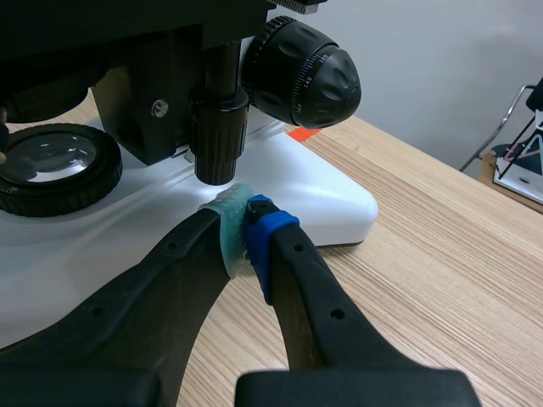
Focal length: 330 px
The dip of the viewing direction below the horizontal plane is 45 degrees.
